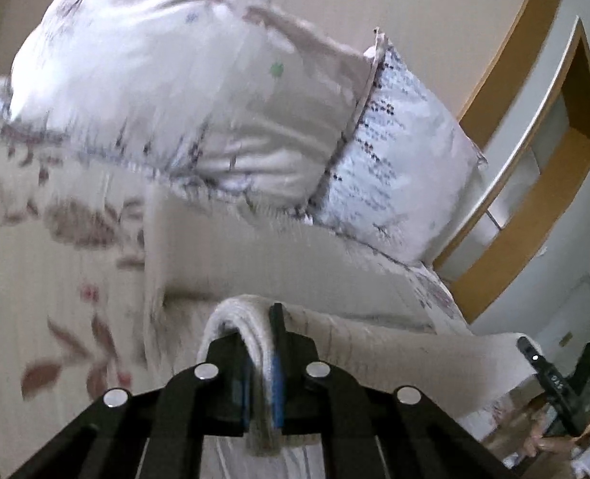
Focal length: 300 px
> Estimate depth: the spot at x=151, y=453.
4.4 cm.
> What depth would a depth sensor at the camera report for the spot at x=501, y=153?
80.2 cm.
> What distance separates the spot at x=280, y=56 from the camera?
35.3 cm.
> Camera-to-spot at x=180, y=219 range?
32.2 cm.
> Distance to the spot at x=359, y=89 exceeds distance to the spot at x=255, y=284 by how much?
16.7 cm.
